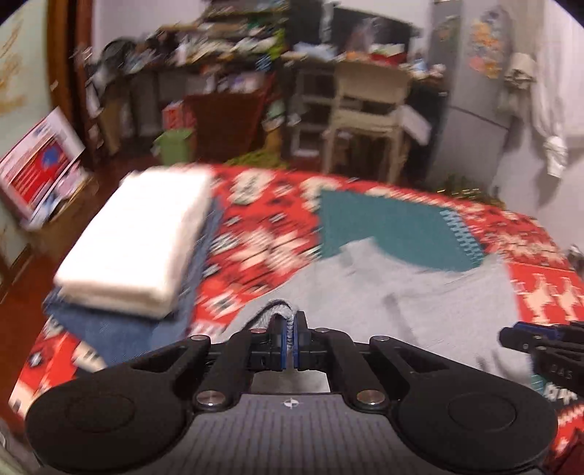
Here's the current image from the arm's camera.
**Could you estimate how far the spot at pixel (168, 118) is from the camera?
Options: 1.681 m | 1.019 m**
1.681 m

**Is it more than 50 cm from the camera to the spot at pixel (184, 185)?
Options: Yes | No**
No

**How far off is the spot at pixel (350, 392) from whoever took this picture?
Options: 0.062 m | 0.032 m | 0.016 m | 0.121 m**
0.062 m

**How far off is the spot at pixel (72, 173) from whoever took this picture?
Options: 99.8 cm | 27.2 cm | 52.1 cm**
99.8 cm

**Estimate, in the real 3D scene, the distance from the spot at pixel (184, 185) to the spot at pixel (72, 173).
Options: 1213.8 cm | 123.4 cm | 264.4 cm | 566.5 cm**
123.4 cm

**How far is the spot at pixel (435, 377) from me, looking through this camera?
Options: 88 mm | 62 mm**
62 mm

